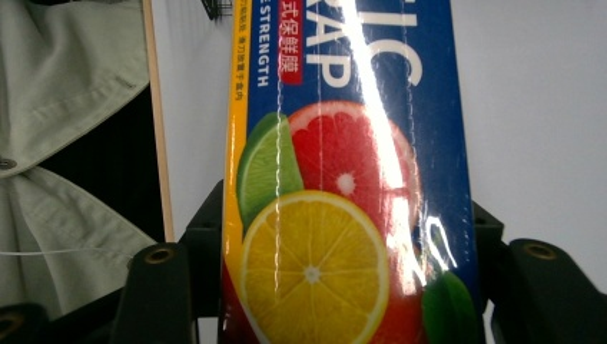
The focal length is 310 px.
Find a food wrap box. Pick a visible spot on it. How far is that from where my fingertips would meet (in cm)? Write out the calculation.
Where the fingertips would meet: at (327, 190), depth ≈ 11.2 cm
Food wrap box: at (348, 270), depth ≈ 6.7 cm
Forward = object depth - fingertip depth = 6.7 - 11.2 = -4.5 cm
Right of the fingertips ≈ 0.1 cm
Down from the fingertips ≈ 1.5 cm
Distance = sqrt(forward^2 + right^2 + down^2) = sqrt((-4.5)^2 + 0.1^2 + 1.5^2) = 4.7 cm
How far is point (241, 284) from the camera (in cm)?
6.7
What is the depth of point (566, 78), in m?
0.274
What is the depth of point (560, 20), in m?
0.281
